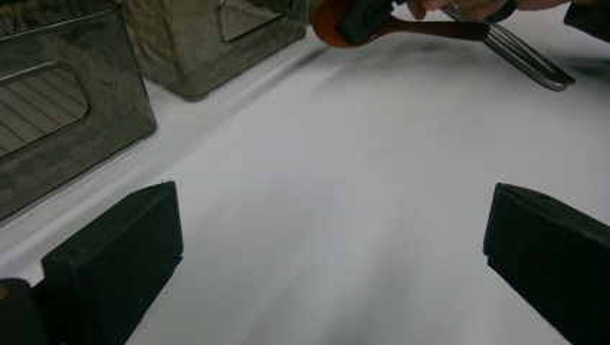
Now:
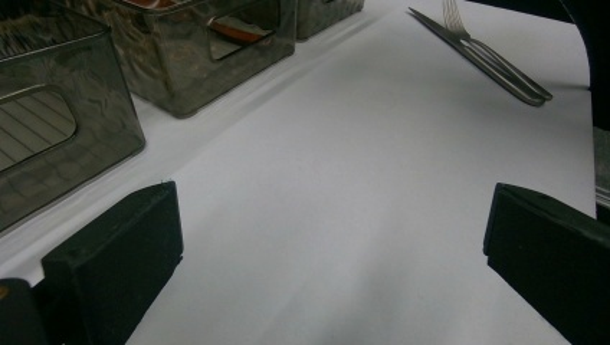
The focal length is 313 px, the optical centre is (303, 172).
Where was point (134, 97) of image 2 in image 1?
[145, 79]
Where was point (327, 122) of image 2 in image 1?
[340, 107]
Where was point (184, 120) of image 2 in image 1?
[196, 103]
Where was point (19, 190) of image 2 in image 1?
[32, 171]
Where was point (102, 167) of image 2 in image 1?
[114, 150]
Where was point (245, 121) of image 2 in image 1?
[257, 105]
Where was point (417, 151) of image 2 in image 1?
[434, 137]
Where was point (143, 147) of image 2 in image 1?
[154, 130]
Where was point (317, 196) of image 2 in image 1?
[331, 181]
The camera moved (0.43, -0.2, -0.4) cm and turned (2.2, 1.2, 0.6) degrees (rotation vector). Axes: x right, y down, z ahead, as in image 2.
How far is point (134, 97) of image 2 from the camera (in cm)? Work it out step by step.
Match in image 1: (145, 79)
Lens distortion: small
Corrected for the turn = (145, 79) rotated by (-2.2, -1.2, -0.6) degrees = (137, 93)
Parallax in y = 93 - 97 = -4 px, too small to triangulate
Depth by eye ≈ 24.4 cm
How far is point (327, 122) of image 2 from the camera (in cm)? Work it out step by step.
Match in image 1: (340, 107)
Lens distortion: small
Corrected for the turn = (340, 107) rotated by (-2.2, -1.2, -0.6) degrees = (333, 119)
Parallax in x = 333 - 327 = 6 px, too small to triangulate
Depth by eye ≈ 23.7 cm
